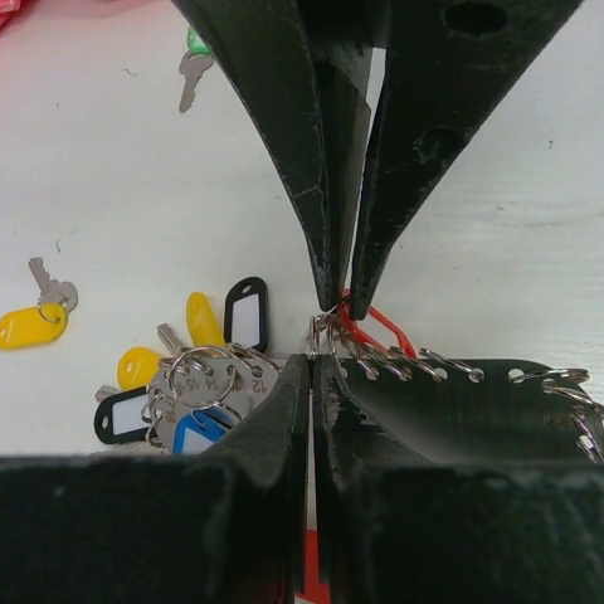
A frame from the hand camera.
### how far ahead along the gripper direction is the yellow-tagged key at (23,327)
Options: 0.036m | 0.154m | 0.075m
0.075m

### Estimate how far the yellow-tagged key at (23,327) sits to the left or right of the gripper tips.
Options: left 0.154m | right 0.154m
left 0.154m

